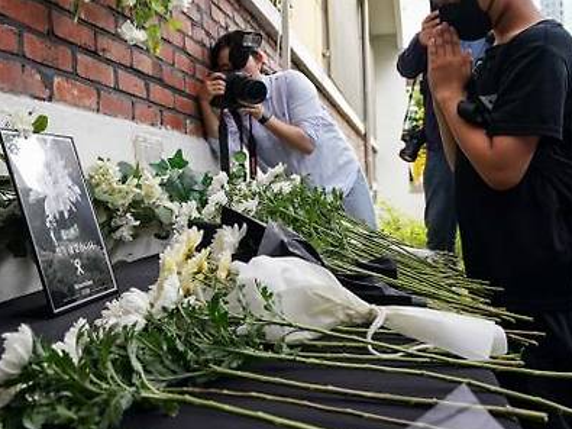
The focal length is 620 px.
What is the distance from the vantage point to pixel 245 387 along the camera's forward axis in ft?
2.49

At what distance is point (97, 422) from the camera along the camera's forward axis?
1.75ft

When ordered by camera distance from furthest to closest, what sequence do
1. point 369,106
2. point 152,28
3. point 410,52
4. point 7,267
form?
point 369,106 > point 410,52 > point 152,28 > point 7,267

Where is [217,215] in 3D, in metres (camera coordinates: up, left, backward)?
(0.00, 0.18, -1.63)

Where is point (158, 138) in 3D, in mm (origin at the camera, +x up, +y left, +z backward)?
(285, 479, -2274)

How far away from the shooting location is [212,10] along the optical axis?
9.71 ft

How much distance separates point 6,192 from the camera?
1154 millimetres

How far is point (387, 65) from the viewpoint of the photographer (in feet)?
55.0

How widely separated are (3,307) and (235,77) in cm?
158

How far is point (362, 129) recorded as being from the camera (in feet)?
38.1

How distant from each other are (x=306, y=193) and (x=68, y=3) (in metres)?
0.88

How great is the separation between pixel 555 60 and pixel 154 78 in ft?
4.67

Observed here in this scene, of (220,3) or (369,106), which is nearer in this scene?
(220,3)

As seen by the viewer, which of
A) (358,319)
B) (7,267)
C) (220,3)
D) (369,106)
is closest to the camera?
(358,319)

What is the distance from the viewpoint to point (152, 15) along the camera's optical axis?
1993 mm

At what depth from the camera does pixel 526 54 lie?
1.38m

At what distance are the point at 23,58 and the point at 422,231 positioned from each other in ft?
19.1

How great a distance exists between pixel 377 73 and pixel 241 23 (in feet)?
45.0

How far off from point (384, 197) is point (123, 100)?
513 inches

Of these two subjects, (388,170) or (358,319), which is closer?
(358,319)

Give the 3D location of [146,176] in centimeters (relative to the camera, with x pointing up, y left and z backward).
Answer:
(10, 38, -166)

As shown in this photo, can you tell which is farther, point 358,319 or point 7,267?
point 7,267

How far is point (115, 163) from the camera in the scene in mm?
1717
